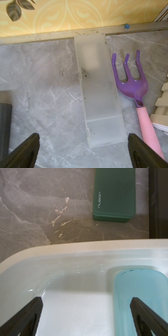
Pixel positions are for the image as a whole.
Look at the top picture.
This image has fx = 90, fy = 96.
> lateral offset of the purple rake near [132, 87] from the gripper fingers?
Something like 11.2 centimeters right.
> Compute the distance along the gripper's forward axis from the finger tips to the purple rake near [132, 87].
About 12.0 centimeters.
